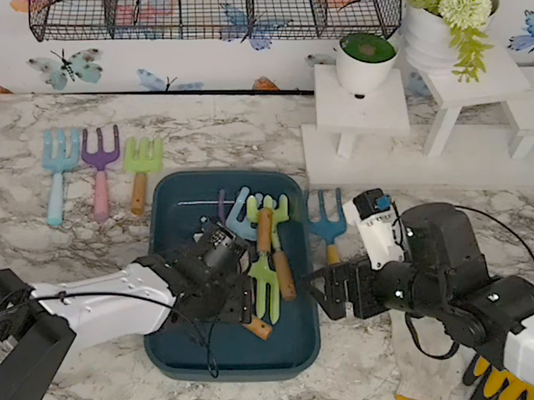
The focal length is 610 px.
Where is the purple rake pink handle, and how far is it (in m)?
(100, 182), 1.102 m
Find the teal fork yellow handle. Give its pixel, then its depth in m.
(326, 226), 1.059 m
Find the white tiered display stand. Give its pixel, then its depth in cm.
(479, 150), 113.2 cm
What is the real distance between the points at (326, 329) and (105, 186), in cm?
45.3
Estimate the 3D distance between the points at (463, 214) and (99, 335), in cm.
38.2
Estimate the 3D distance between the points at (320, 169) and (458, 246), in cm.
50.6
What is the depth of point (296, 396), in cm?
87.5
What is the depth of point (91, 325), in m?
0.55
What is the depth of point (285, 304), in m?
0.96
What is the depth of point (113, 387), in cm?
88.4
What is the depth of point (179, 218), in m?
1.06
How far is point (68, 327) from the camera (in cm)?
51.0
